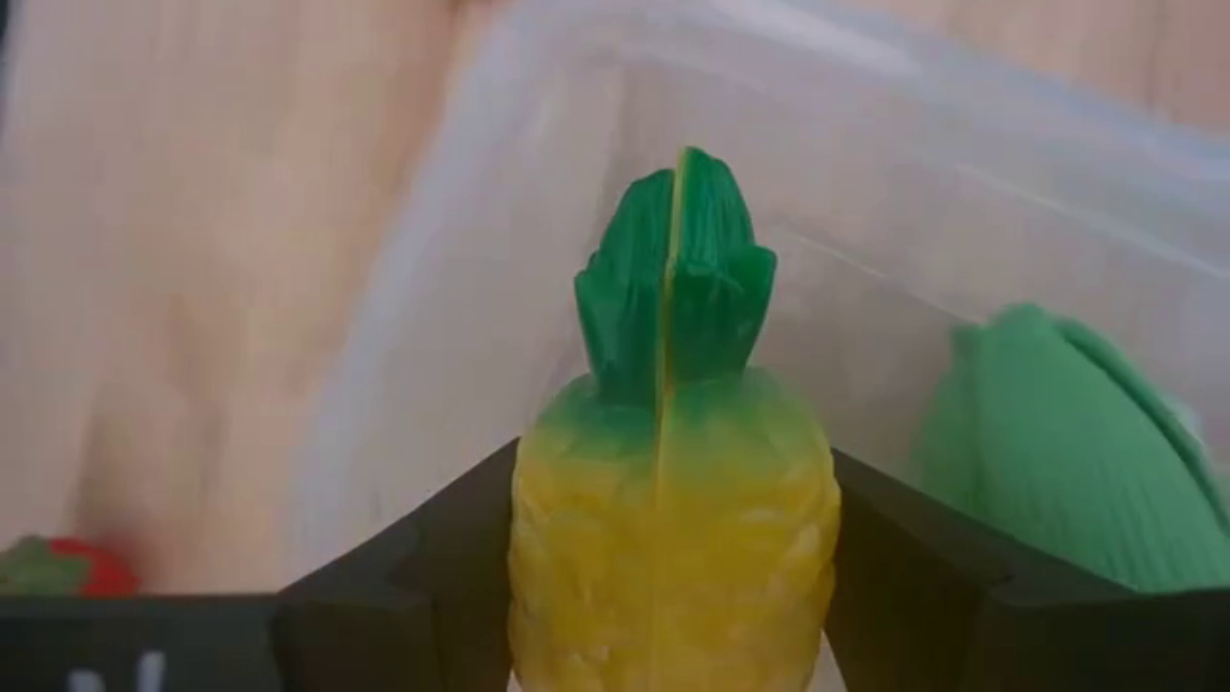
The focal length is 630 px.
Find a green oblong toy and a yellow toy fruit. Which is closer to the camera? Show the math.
Green oblong toy: pixel (1077, 443), depth ≈ 9.3 cm
Yellow toy fruit: pixel (673, 519), depth ≈ 6.9 cm
Comparison: 6.9 < 9.3
Answer: yellow toy fruit
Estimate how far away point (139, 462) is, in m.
0.175
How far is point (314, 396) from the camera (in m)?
0.163
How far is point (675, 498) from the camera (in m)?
0.069
